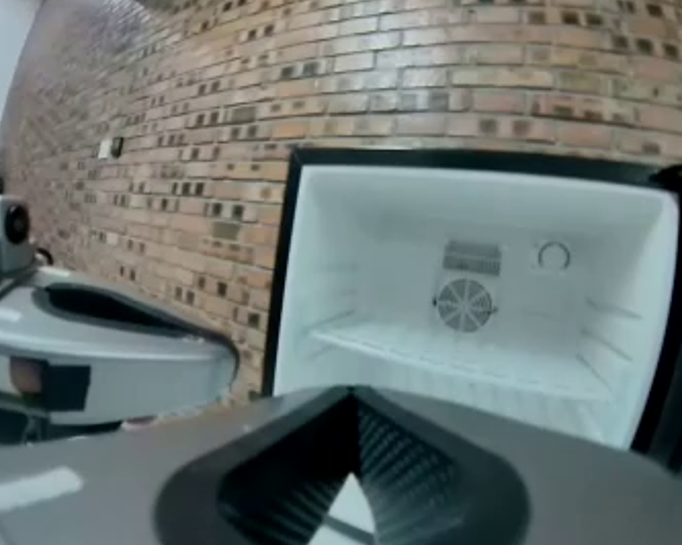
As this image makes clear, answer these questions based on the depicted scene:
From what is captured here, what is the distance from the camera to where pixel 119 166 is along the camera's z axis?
121.8 centimetres

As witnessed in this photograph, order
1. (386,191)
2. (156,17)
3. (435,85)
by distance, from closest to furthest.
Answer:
(386,191) < (435,85) < (156,17)

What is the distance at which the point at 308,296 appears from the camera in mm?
385

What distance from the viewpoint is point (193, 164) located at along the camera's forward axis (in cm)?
97.6

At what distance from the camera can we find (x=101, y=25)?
4.935 feet

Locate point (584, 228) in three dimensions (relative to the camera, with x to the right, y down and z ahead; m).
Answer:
(0.314, -0.051, 0.330)

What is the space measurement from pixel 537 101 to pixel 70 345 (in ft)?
2.572

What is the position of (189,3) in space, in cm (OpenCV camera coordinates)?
(-70.9, -120.6, 101.8)

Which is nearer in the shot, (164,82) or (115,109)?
(164,82)

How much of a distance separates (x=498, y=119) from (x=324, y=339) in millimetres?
580

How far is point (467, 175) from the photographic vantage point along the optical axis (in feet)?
0.857

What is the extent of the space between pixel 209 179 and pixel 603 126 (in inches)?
42.73

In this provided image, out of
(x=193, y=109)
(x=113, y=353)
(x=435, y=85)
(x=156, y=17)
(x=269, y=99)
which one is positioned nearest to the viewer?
(x=113, y=353)

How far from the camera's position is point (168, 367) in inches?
4.14

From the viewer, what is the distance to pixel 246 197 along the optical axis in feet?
2.863

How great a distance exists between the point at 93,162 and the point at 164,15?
0.870 m

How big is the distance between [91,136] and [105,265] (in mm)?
821

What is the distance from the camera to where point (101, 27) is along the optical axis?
1498mm

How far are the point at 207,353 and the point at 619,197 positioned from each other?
32.8 cm

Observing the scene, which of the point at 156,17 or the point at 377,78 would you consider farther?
the point at 156,17

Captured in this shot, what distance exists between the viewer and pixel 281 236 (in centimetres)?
35.6

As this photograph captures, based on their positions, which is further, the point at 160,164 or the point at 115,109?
the point at 115,109

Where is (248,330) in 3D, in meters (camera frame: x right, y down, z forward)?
(-0.271, 0.174, 0.890)
